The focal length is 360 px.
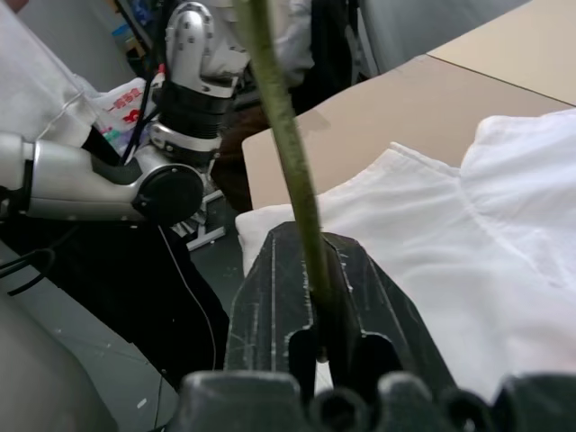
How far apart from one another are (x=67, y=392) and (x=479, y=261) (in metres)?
0.338

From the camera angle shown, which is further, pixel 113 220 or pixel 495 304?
pixel 113 220

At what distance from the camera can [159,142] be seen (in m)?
0.324

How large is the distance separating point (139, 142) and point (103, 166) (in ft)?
0.139

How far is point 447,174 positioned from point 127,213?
331mm

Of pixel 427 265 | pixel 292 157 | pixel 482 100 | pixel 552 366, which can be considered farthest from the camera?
pixel 482 100

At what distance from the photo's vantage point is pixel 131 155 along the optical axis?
0.368m

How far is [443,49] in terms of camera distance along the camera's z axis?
0.644 m

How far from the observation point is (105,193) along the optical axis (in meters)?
0.327

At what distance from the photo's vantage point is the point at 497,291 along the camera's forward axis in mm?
261

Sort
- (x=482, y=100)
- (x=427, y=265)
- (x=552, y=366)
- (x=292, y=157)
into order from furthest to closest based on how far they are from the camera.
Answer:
(x=482, y=100), (x=427, y=265), (x=552, y=366), (x=292, y=157)

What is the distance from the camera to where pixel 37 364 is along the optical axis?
0.257 metres

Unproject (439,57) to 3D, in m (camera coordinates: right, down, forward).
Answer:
(0.277, -0.280, 0.619)

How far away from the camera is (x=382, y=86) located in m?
0.621

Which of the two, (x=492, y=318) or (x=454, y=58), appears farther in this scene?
(x=454, y=58)

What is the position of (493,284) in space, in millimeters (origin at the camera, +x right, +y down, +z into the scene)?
(159, 53, 265)

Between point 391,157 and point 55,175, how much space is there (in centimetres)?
36.4

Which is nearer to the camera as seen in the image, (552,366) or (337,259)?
(337,259)

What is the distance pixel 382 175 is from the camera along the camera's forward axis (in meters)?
0.422

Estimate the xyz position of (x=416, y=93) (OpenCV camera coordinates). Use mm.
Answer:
(208, -192, 550)

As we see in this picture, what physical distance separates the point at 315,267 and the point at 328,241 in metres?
0.010

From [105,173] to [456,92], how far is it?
18.67 inches

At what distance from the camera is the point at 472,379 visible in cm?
22.7
